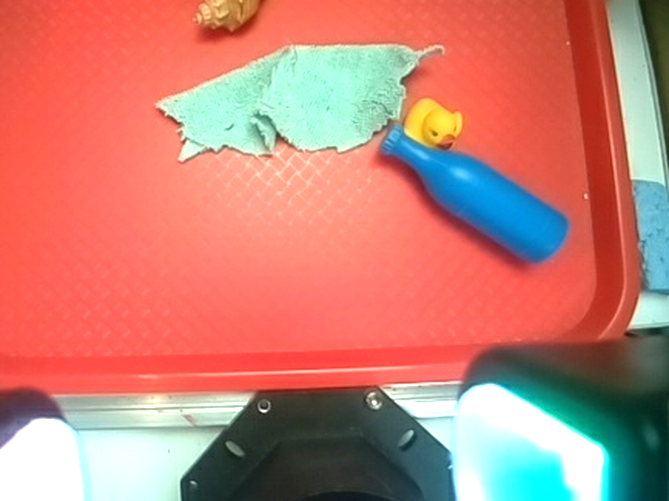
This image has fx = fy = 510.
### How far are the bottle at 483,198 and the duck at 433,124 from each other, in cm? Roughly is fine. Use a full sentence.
Taking depth into account, the bottle at 483,198 and the duck at 433,124 are 5 centimeters apart.

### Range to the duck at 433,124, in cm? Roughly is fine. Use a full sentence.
The duck at 433,124 has a depth from the camera of 30 centimeters.

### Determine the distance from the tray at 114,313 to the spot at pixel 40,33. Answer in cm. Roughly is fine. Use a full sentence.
The tray at 114,313 and the spot at pixel 40,33 sit about 18 centimeters from each other.

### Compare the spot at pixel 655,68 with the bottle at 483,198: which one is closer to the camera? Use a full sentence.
Looking at the spot at pixel 655,68 and the bottle at 483,198, what sits nearer the lens is the bottle at 483,198.

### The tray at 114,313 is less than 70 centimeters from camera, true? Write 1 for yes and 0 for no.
1

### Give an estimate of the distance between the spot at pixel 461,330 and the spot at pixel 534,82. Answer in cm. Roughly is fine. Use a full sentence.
Measured in 3D, the distance from the spot at pixel 461,330 to the spot at pixel 534,82 is 16 centimeters.

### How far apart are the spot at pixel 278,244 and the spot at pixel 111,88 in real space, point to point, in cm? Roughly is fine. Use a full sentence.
Taking depth into account, the spot at pixel 278,244 and the spot at pixel 111,88 are 14 centimeters apart.

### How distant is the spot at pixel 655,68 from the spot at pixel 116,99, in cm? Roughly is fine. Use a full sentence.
The distance of the spot at pixel 116,99 from the spot at pixel 655,68 is about 34 centimeters.

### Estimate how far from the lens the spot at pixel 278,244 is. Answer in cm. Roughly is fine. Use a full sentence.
The distance between the lens and the spot at pixel 278,244 is 30 centimeters.

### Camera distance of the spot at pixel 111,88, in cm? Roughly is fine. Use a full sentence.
The estimated depth of the spot at pixel 111,88 from the camera is 30 centimeters.

